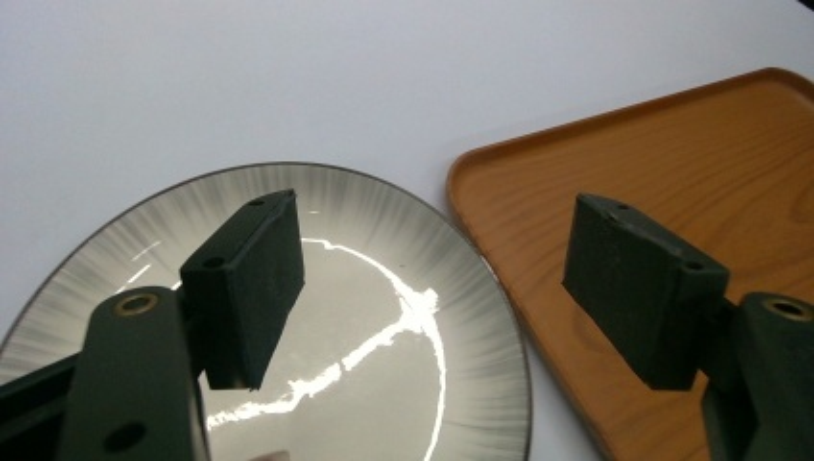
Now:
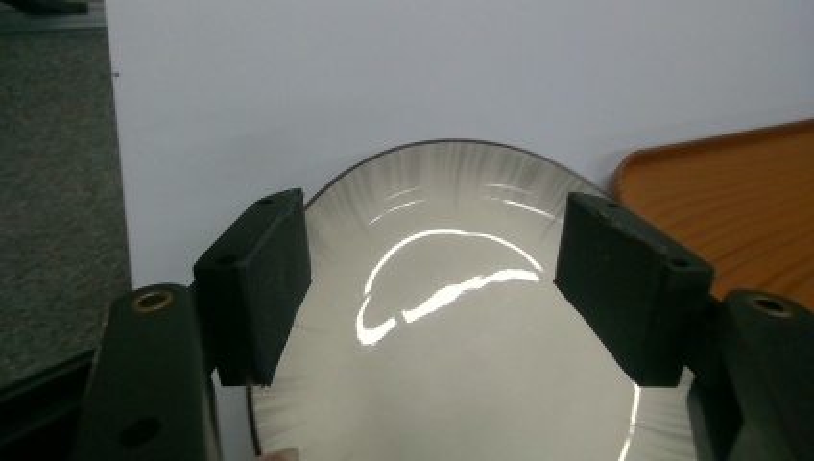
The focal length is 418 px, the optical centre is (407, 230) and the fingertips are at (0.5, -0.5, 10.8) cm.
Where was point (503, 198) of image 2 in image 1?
[323, 210]
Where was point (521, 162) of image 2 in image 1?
[327, 176]
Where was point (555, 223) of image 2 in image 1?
[379, 229]
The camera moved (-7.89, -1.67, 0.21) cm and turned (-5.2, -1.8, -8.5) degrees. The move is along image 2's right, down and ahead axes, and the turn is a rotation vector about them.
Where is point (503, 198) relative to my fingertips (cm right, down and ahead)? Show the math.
In image 1: (323, 210)
Lens distortion: small
Corrected for the turn = (323, 210) rotated by (5.2, 1.8, 8.5) degrees = (342, 161)
Disparity in x = 342 − 503 = -161 px
Pixels from centre = 342 − 407 = -65 px
Depth = (focal length × move right − pixels from centre × move ahead) ÷ disparity = (418 × (-7.89) − (-65) × 0.21) ÷ (-161) = (-3298.02 − (-13.65)) ÷ (-161) = -3284.37 ÷ (-161) = 20.4 cm
Right of the camera = (x − centre x) × depth ÷ focal length = (503 − 407) × 20.4 ÷ 418 = 4.7 cm
Down from the camera = (y − centre y) × depth ÷ focal length = (198 − 230) × 20.4 ÷ 418 = -1.6 cm
Offset = (right, down, depth) − fingertips = (4.7, -1.6, 20.4) − (0.5, -0.5, 10.8) = (4.2, -1.1, 9.6) cm
Between the fingers? no
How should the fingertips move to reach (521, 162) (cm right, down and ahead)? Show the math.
In image 1: (327, 176)
Lens distortion: small
Corrected for the turn = (327, 176) rotated by (5.2, 1.8, 8.5) degrees = (351, 127)
Disparity in x = 351 − 521 = -170 px
Pixels from centre = 351 − 407 = -56 px
Depth = (focal length × move right − pixels from centre × move ahead) ÷ disparity = (418 × (-7.89) − (-56) × 0.21) ÷ (-170) = (-3298.02 − (-11.76)) ÷ (-170) = -3286.26 ÷ (-170) = 19.3 cm
Right of the camera = (x − centre x) × depth ÷ focal length = (521 − 407) × 19.3 ÷ 418 = 5.3 cm
Down from the camera = (y − centre y) × depth ÷ focal length = (162 − 230) × 19.3 ÷ 418 = -3.1 cm
Offset = (right, down, depth) − fingertips = (5.3, -3.1, 19.3) − (0.5, -0.5, 10.8) = (4.8, -2.6, 8.5) cm
Between the fingers? no
